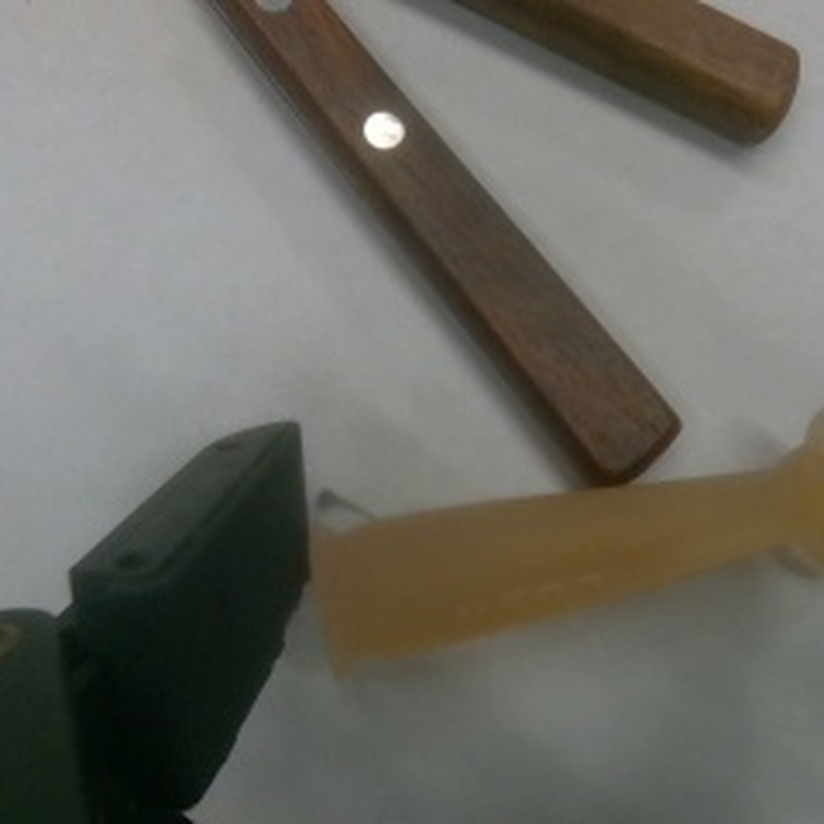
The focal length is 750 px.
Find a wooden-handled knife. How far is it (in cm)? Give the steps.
Position in the image: (595, 399)
Endpoints: (410, 249), (483, 191)
Apparent size = √((483 - 410)² + (249 - 191)²) = 93 px
Actual size ≈ 1.4 cm
Depth = focal length · actual size / apparent size = 750 · 1.4 / 93 = 11.3 cm
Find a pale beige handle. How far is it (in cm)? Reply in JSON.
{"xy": [444, 575], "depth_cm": 9.8}
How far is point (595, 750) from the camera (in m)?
0.111
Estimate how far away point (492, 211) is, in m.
0.111
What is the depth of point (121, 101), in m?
0.116
